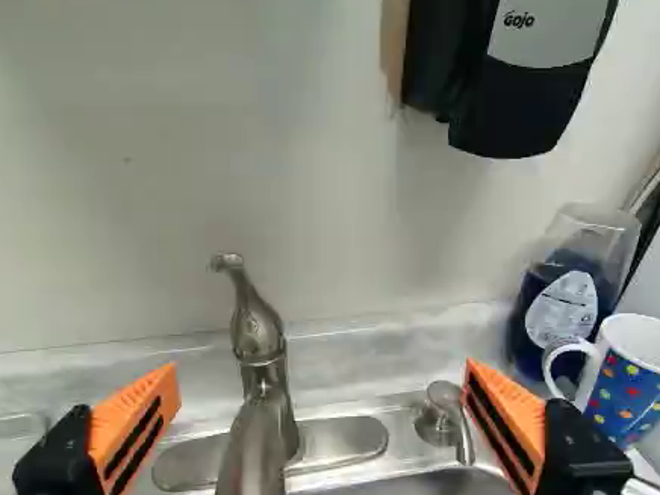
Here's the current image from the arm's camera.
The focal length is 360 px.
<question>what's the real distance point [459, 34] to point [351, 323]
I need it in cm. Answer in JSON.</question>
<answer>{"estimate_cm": 31.0}</answer>
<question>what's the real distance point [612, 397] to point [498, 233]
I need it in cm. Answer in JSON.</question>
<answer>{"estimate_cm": 20.2}</answer>
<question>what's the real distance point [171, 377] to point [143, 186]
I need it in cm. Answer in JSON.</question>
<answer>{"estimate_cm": 22.2}</answer>
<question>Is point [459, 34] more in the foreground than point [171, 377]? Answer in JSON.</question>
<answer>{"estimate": false}</answer>
